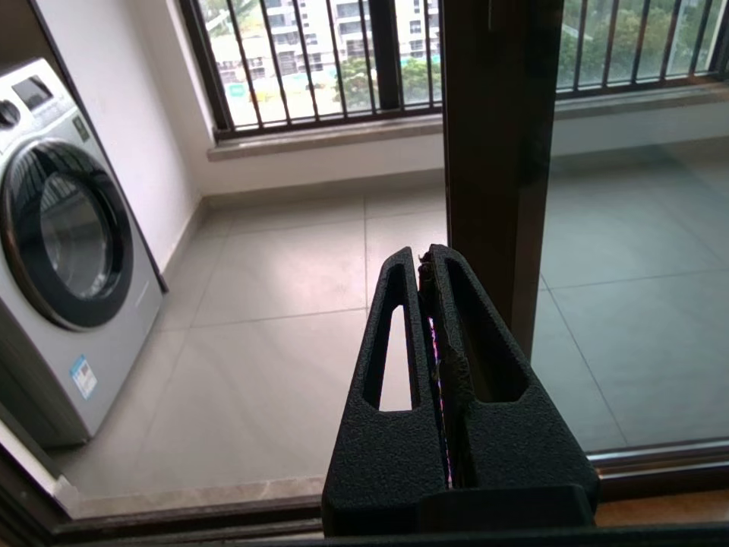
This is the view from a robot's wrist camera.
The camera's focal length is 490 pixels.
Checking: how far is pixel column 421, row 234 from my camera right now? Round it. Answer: About 1.9m
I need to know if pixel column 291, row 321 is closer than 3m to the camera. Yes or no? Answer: Yes
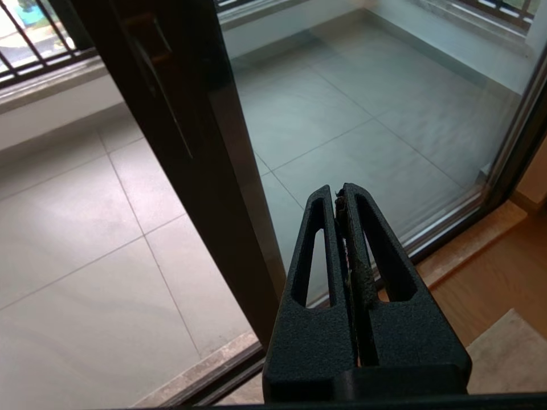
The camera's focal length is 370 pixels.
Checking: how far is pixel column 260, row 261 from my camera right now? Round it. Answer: About 0.7m
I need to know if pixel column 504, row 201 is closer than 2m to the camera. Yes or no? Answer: Yes
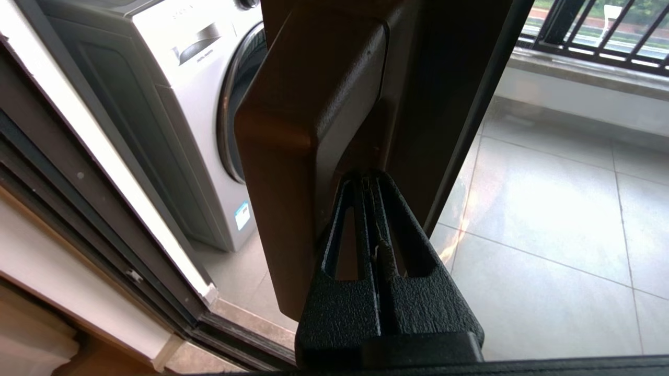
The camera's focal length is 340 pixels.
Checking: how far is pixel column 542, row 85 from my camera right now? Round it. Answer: About 1.7m
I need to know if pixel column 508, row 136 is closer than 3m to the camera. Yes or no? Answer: Yes
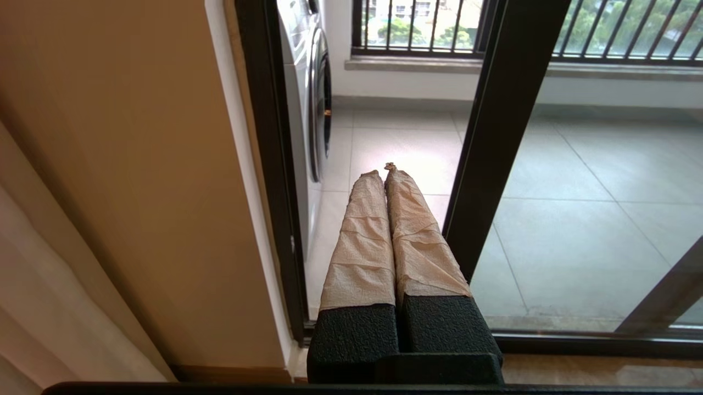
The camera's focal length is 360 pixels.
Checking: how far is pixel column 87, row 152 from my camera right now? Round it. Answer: About 0.6m
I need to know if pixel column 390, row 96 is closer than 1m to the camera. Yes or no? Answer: No
